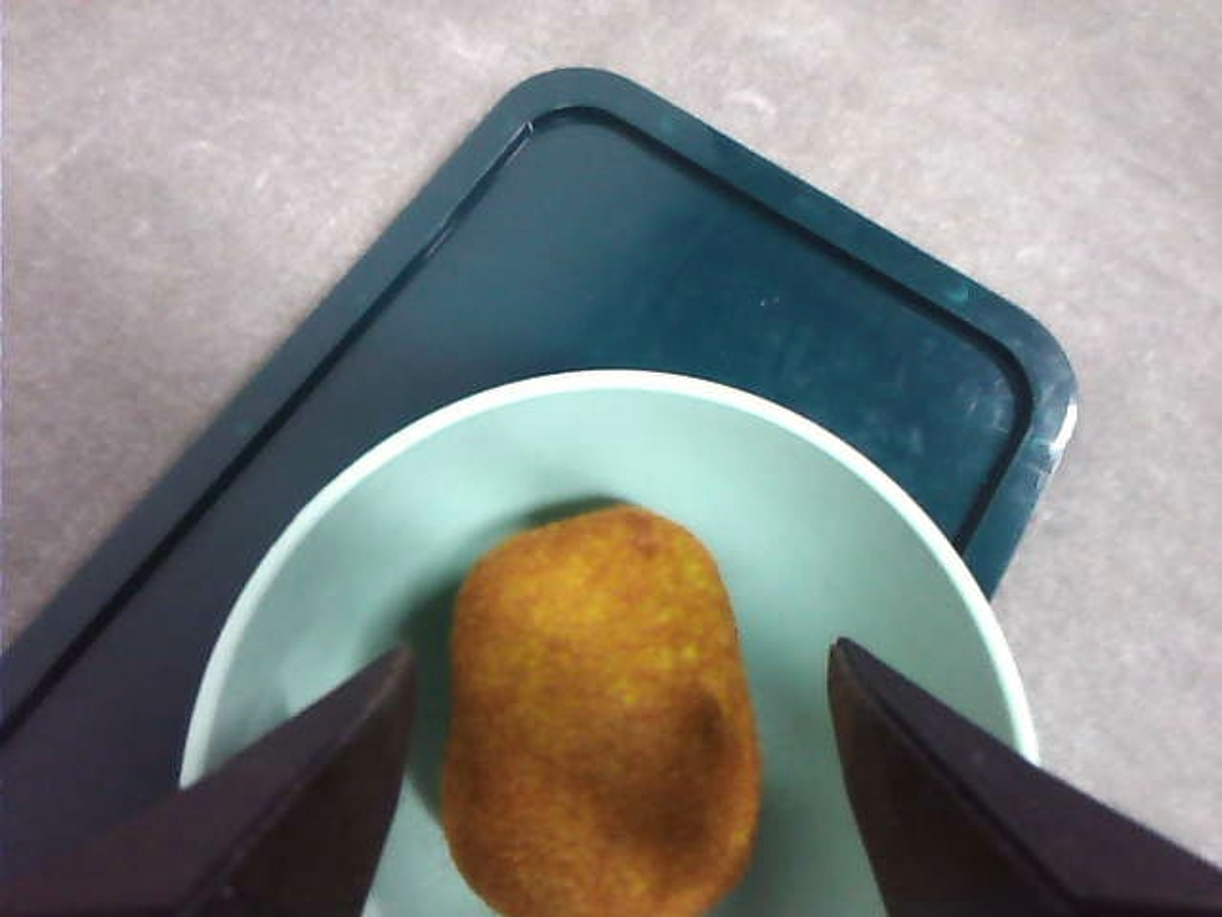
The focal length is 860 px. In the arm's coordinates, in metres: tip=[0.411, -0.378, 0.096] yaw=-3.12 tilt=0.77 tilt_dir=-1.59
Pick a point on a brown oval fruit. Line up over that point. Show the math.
Brown oval fruit: pixel (602, 719)
Where the gripper would land: (629, 683)
Offset right in the picture ≈ -0.004 m
Offset up in the picture ≈ -0.005 m
Picture right, in the arm's axes = (cos(yaw), sin(yaw)) = (cos(-3.12), sin(-3.12)) = (-1.000, -0.022)
Picture up, in the arm's axes = (-sin(yaw), cos(yaw)) = (0.022, -1.000)
Move = offset right × picture right + offset up × picture up = -0.004 × (-1.000, -0.022) + (-0.005) × (0.022, -1.000) = (0.004, 0.005) m
New position = tip + move = (0.411, -0.378) + (0.004, 0.005) = (0.415, -0.373) m
Length of the move = √(0.004² + 0.005²) = 0.006 m
Lined up before the move (within 0.02 m)? 0.006 < 0.02, so yes
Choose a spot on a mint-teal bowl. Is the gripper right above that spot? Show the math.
Mint-teal bowl: pixel (839, 518)
Where the gripper would land: (629, 683)
Offset right in the picture ≈ 0.037 m
Offset up in the picture ≈ 0.028 m
Picture right, in the arm's axes = (cos(yaw), sin(yaw)) = (cos(-3.12), sin(-3.12)) = (-1.000, -0.022)
Picture up, in the arm's axes = (-sin(yaw), cos(yaw)) = (0.022, -1.000)
Move = offset right × picture right + offset up × picture up = 0.037 × (-1.000, -0.022) + 0.028 × (0.022, -1.000) = (-0.036, -0.029) m
New position = tip + move = (0.411, -0.378) + (-0.036, -0.029) = (0.375, -0.407) m
Length of the move = √((-0.036)² + (-0.029)²) = 0.046 m
Lined up (within 0.02 m)? 0.046 ≥ 0.02, so no
